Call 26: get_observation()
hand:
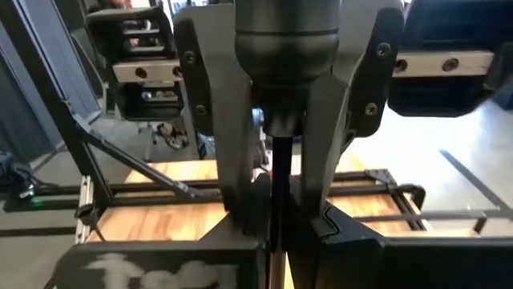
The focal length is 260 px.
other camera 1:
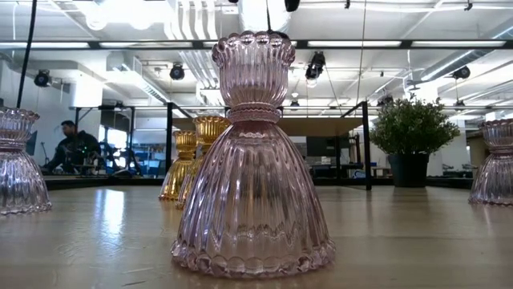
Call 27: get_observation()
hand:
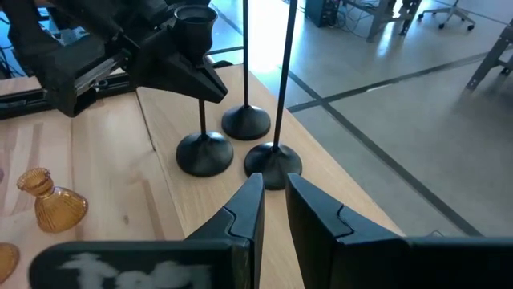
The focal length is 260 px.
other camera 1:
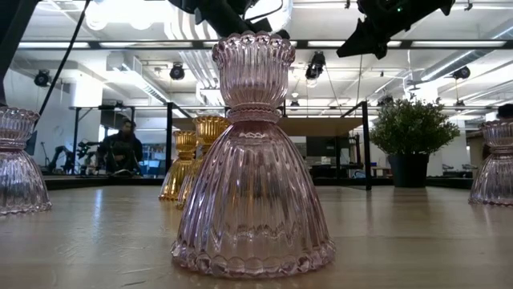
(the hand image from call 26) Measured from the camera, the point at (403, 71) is 12.1 cm away.
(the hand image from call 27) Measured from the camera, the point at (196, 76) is 22.5 cm away.
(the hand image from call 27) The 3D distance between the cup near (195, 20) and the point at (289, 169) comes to 17.7 cm.
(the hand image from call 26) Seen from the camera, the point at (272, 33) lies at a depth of 6.6 cm.
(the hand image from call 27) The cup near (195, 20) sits 22.0 cm from the camera.
